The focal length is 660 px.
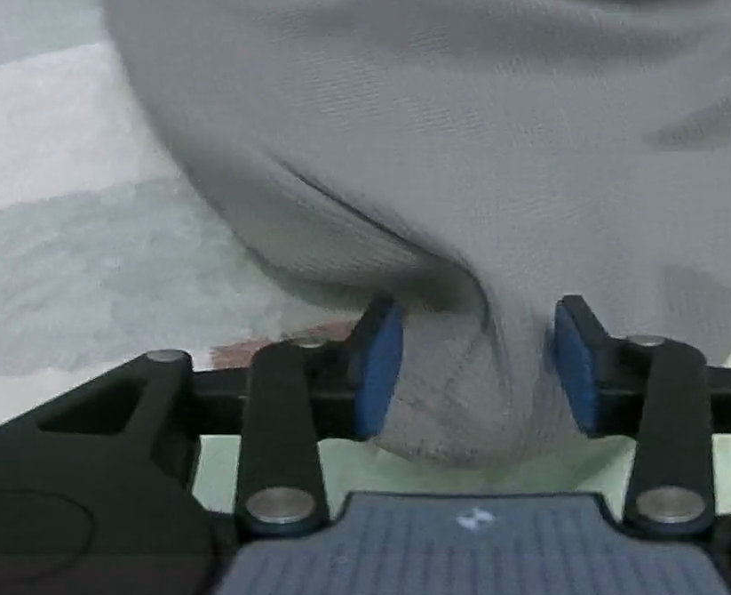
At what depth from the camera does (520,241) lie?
0.654ft

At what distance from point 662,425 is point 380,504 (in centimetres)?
3.7

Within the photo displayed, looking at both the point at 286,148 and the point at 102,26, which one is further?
the point at 102,26

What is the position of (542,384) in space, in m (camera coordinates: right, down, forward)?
(0.049, 0.026, 0.182)

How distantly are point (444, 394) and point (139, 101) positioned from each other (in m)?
0.152

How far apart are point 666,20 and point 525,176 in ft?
0.320

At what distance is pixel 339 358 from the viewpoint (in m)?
0.110

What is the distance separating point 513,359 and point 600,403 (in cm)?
8.6

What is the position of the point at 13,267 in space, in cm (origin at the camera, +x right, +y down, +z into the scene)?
(-13.1, -0.5, 22.3)

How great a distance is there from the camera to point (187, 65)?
0.767 ft

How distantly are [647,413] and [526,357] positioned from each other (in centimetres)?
10.3

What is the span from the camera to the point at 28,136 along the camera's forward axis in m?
0.235

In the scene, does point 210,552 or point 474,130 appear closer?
point 210,552

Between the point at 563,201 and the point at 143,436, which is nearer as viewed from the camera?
the point at 143,436

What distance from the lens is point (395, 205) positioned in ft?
0.661

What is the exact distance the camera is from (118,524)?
0.063 meters

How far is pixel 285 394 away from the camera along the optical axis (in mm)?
93

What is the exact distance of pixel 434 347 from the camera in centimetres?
19.2

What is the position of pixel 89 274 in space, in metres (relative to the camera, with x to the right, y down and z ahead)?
(-0.099, -0.004, 0.223)

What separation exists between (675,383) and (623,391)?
10mm

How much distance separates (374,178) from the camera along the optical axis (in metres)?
0.208

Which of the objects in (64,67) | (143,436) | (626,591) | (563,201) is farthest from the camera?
(64,67)

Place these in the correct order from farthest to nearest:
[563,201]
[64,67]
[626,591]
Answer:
[64,67], [563,201], [626,591]
